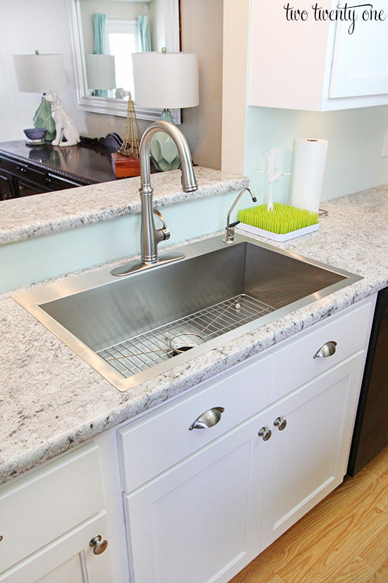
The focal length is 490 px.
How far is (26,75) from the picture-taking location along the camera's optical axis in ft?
11.0

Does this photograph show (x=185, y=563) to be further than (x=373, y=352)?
No

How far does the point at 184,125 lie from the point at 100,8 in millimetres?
1298

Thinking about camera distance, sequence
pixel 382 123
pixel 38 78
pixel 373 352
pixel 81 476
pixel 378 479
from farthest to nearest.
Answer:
pixel 38 78
pixel 382 123
pixel 378 479
pixel 373 352
pixel 81 476

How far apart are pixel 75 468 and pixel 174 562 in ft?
1.47

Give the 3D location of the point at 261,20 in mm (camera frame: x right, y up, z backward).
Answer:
(208, 832, -1499)

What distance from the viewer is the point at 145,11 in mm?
2482

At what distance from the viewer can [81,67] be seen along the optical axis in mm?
3346

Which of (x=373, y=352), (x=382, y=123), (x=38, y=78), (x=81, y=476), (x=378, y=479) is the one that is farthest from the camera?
(x=38, y=78)

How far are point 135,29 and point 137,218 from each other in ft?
5.53

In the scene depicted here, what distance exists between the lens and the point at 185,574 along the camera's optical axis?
116 cm

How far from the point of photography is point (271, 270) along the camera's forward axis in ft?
5.13

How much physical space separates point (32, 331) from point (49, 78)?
2.74 meters

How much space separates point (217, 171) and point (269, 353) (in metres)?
0.91

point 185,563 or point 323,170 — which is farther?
point 323,170

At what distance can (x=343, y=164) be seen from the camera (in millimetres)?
2131

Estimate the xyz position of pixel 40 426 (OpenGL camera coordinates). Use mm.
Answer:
(-255, -224, -808)

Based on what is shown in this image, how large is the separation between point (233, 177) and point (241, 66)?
36 cm

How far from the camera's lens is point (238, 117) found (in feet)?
5.50

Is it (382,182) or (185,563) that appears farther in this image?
(382,182)

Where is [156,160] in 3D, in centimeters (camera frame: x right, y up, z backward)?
(-17, 59, -218)

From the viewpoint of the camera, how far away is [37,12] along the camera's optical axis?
366cm

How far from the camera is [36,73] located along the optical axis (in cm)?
330
